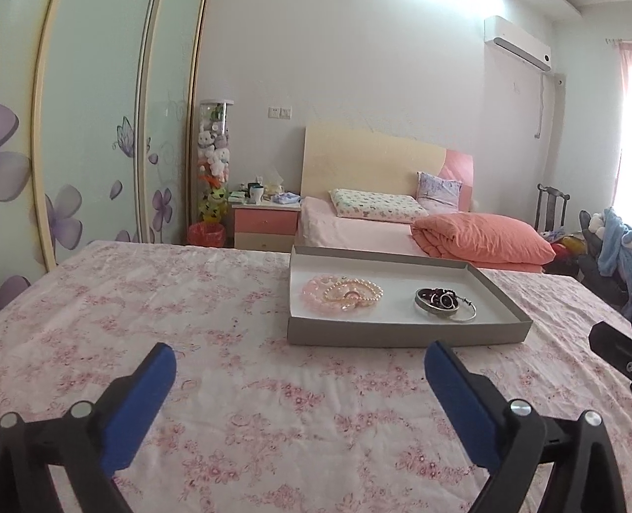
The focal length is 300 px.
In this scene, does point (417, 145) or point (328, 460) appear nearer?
point (328, 460)

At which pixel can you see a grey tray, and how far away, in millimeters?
(401, 333), 307 millimeters

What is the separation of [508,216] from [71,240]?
3.384m

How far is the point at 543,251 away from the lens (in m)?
1.248

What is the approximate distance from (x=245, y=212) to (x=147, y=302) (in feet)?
5.647

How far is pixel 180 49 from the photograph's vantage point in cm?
150.7

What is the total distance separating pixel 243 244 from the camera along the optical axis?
82.00 inches

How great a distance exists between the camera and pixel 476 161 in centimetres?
239.1

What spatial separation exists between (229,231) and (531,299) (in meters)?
2.010

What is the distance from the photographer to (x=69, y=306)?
290 mm

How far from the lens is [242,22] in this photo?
5.825 ft

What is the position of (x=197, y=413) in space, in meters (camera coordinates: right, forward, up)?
(-0.093, 0.206, -0.125)

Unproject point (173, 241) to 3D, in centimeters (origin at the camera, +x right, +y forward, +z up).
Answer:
(-99.5, 195.7, 11.1)

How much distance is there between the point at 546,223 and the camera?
2172 mm

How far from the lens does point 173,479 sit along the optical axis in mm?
145

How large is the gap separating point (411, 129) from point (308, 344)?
237.3cm

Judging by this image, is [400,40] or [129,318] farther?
[400,40]

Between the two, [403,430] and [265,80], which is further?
[265,80]
